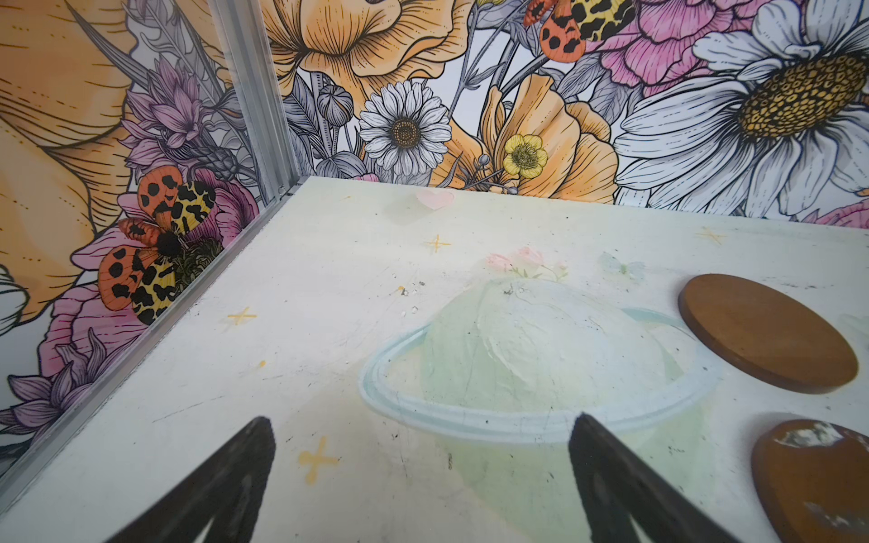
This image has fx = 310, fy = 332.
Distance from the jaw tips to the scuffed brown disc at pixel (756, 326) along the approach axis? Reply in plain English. The approach depth from the fingertips to the scuffed brown disc at pixel (756, 326) is about 13.4 cm.
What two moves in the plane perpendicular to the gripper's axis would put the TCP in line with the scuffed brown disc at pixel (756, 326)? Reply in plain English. The alignment correction needed for the scuffed brown disc at pixel (756, 326) in gripper coordinates is 27.2 cm to the right and 6.7 cm down.
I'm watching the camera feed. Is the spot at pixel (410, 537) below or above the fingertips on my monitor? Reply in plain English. In the picture, the spot at pixel (410, 537) is below the fingertips.
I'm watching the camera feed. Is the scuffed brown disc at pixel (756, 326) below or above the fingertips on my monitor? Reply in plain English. In the 2D image, the scuffed brown disc at pixel (756, 326) is above the fingertips.
